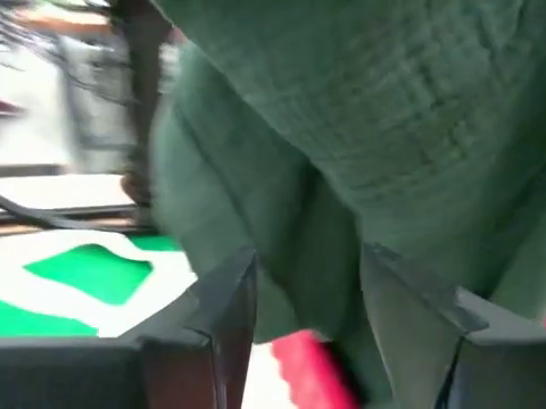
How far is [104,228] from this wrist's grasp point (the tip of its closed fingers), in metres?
0.616

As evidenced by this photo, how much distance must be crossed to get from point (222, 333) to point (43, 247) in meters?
0.658

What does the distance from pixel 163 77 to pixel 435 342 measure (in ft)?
1.602

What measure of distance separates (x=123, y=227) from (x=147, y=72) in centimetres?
29.5

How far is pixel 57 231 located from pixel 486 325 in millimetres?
705

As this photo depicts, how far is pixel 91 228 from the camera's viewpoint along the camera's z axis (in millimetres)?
638

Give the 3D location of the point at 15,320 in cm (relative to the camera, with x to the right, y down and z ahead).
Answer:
(-36.0, 16.3, 50.6)

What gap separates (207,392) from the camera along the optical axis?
6.3 centimetres

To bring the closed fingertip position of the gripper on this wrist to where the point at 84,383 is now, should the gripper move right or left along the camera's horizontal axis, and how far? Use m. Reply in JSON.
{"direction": "left", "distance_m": 0.027}

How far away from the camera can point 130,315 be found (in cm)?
53.5

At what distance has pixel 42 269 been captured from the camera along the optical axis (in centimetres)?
57.9

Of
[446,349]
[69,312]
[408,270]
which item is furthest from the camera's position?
[69,312]

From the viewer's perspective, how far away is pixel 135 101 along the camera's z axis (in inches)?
19.42

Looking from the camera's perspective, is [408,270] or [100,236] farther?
[100,236]

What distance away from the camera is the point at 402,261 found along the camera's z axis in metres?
0.091

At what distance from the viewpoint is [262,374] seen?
1.616 ft

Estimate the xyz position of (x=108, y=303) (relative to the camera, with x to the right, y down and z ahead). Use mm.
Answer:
(-246, 149, 547)

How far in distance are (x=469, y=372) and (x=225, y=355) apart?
0.144ft

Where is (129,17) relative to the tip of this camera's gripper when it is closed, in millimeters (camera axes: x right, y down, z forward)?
(-174, -233, 308)

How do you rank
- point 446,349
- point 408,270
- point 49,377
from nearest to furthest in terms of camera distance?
point 49,377, point 446,349, point 408,270

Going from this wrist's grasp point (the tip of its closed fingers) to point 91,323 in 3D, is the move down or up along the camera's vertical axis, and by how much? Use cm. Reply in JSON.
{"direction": "down", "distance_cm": 15.1}

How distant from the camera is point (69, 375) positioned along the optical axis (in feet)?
0.113

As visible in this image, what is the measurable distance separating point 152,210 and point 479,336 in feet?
2.077

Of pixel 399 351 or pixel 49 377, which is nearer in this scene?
pixel 49 377

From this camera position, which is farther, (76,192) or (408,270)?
(76,192)

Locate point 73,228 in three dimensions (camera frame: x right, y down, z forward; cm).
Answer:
(-34.6, 4.2, 63.2)

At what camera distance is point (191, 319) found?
0.209 feet
